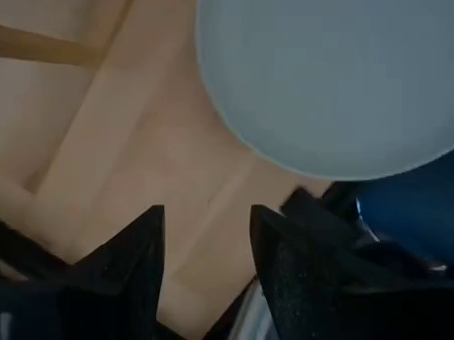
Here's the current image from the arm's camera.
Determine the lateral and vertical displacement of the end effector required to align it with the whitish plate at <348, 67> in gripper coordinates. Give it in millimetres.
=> Right: 105 mm; up: 44 mm
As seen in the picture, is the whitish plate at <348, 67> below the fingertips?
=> No
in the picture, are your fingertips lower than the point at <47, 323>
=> No
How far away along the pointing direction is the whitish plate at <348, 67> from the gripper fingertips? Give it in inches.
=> 5.3 in
